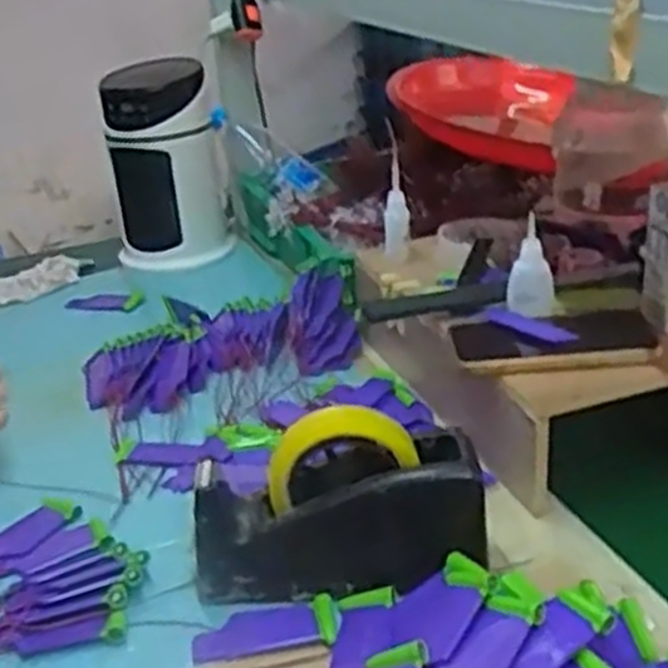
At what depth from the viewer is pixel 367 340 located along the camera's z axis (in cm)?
94.8

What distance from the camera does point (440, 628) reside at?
544mm

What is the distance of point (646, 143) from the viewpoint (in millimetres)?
943

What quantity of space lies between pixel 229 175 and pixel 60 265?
0.24 m

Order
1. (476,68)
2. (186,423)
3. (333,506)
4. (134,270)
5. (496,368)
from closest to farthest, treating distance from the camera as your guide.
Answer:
(333,506) < (496,368) < (186,423) < (134,270) < (476,68)

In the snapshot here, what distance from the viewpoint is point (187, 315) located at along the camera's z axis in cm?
101.7

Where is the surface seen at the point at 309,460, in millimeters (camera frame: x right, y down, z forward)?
(-16, 81, 610)

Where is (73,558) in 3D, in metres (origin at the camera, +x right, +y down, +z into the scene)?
(-0.184, 0.158, 0.664)

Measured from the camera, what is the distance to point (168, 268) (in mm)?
1197

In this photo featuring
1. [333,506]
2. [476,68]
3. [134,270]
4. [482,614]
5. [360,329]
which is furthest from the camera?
[476,68]

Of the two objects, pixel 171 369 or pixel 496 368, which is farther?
pixel 171 369

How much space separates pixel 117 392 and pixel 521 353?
1.284 ft

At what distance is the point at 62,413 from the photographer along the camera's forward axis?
887 mm

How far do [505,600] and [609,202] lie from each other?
0.51 meters

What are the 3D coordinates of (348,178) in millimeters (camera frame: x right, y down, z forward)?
(18, -205, 1274)

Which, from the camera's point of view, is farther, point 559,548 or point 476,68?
point 476,68

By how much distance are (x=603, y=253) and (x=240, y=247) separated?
0.52 m

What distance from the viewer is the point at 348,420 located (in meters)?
0.60

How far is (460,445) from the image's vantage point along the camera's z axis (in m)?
0.62

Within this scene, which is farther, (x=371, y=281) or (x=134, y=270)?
(x=134, y=270)

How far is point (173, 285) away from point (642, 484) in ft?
2.12

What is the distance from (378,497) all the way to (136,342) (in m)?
0.44

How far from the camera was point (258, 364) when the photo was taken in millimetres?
925
